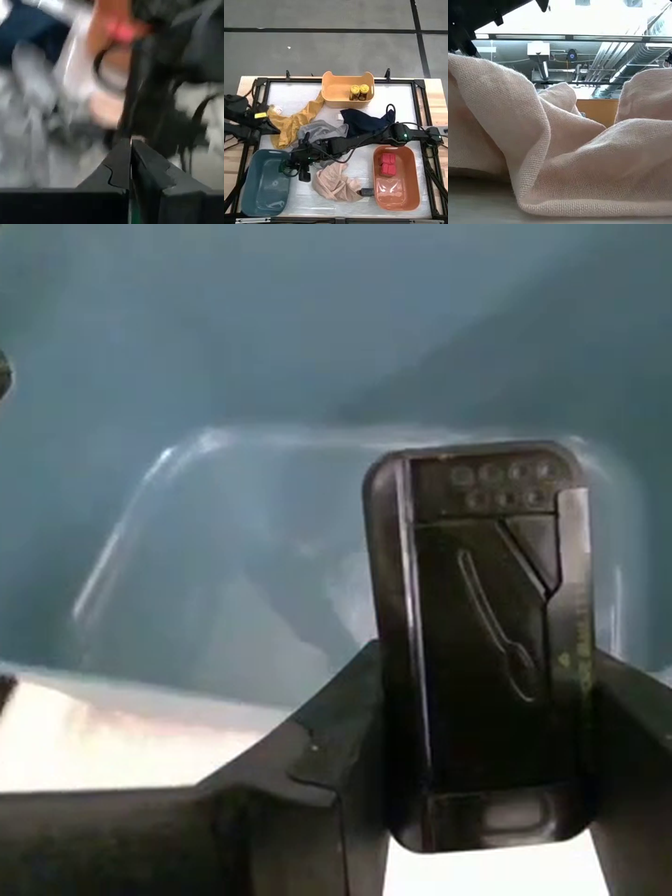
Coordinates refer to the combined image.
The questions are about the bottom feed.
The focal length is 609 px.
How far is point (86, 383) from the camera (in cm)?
27.8
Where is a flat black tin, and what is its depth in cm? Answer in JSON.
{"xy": [480, 644], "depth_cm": 8.1}
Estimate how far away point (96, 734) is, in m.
0.249
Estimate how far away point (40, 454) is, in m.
0.263
